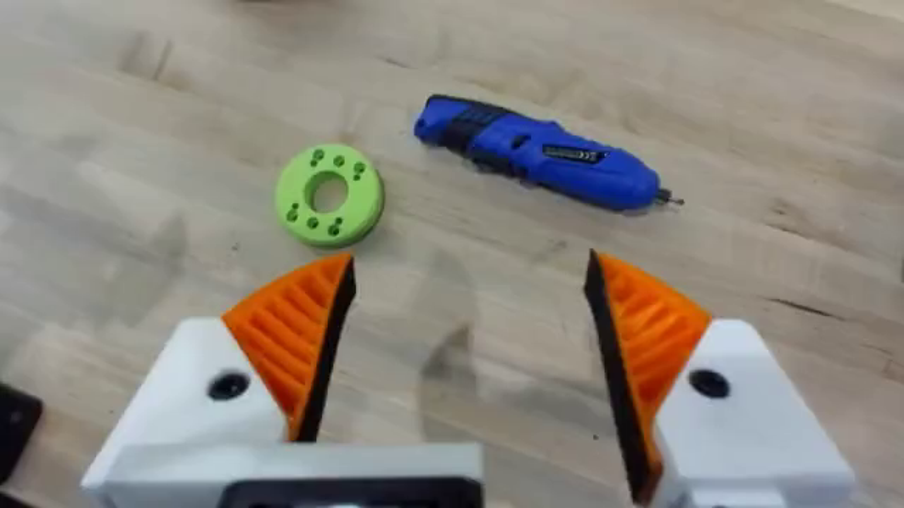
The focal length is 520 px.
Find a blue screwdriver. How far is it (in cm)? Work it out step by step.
Position in the image: (537, 146)
Edge pixels: (420, 114), (672, 196)
Apparent size = sqrt((672 - 420)**2 + (196 - 114)**2) = 265 px
Real size ~ 21.8 cm
Distance from the camera = focal length * real size / apparent size = 520 * 21.8 / 265 = 42.8 cm
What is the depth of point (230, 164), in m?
0.45
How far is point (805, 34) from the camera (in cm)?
47.2
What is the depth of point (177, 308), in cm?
42.7
